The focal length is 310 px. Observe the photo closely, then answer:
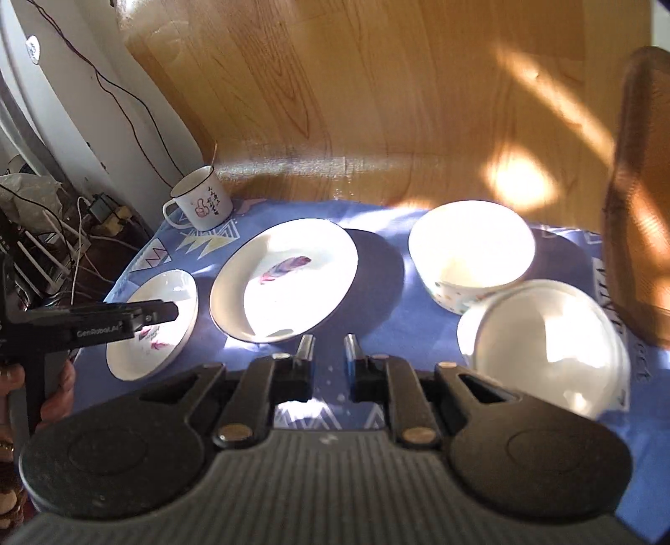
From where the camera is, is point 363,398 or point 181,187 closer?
point 363,398

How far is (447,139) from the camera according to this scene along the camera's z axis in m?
0.360

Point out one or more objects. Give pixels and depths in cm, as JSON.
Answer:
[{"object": "flowered bowl", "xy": [471, 252], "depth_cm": 27.4}, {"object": "wide bowl", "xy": [545, 340], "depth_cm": 22.0}]

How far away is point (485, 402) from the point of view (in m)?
0.069

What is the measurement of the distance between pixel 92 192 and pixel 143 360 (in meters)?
0.643

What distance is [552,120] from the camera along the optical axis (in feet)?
0.856

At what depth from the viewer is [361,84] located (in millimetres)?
354

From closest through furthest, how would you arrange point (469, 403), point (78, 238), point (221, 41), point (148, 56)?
1. point (469, 403)
2. point (221, 41)
3. point (148, 56)
4. point (78, 238)

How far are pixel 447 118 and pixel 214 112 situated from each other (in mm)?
402

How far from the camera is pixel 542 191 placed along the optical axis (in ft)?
1.045

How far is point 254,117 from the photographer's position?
47.8 cm

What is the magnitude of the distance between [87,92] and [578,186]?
2.955ft

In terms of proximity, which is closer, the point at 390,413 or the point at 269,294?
the point at 390,413

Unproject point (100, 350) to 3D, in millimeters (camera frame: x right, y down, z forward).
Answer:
(-376, 135, 408)

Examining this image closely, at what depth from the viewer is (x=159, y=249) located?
52.0cm

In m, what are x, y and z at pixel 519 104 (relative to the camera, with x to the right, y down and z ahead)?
(0.222, -0.188, 0.271)

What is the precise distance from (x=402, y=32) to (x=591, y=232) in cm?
32.5

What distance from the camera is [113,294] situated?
48.7cm
